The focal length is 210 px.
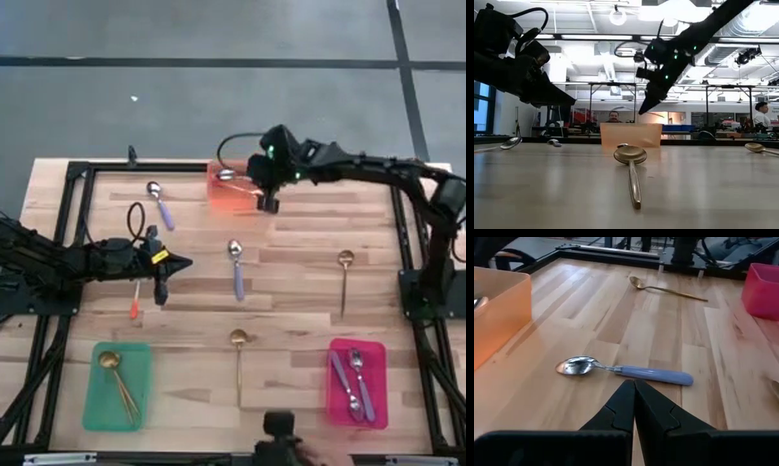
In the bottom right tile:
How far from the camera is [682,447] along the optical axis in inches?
1.97

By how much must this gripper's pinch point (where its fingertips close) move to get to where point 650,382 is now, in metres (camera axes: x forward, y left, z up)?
(0.137, -0.023, -0.017)

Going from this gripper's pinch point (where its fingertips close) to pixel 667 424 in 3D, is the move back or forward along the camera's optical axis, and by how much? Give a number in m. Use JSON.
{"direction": "back", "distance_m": 0.048}

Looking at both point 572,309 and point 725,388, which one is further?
point 572,309

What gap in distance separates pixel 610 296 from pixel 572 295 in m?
0.08

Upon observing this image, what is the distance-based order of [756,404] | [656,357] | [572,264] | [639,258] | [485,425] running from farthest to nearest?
[639,258] → [572,264] → [656,357] → [756,404] → [485,425]

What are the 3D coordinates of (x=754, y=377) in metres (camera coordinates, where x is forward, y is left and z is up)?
(0.268, -0.164, -0.033)

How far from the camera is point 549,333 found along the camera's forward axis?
12.12 inches

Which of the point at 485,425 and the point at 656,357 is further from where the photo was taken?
the point at 656,357

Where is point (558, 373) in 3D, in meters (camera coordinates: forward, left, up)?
(0.245, 0.082, -0.027)

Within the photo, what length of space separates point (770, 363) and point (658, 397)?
281 millimetres

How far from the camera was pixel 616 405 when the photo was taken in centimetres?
7.3

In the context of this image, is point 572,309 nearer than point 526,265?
Yes

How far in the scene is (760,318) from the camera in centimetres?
40.0

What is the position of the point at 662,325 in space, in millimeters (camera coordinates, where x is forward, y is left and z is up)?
(351, -60, 43)

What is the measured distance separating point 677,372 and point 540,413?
160 millimetres

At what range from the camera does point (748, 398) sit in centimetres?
23.9

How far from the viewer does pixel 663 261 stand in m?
0.57

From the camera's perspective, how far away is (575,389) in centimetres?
22.9

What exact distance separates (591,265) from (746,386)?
1.616 feet

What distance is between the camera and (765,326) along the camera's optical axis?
374mm

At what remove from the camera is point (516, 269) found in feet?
1.56

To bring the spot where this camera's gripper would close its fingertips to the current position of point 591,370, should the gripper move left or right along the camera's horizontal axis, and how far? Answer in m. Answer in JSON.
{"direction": "left", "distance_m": 0.048}

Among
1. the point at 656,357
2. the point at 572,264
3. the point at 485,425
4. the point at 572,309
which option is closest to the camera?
the point at 485,425

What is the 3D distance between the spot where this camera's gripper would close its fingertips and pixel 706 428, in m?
0.05

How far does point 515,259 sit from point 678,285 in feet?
1.33

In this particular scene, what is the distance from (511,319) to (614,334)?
0.15 m
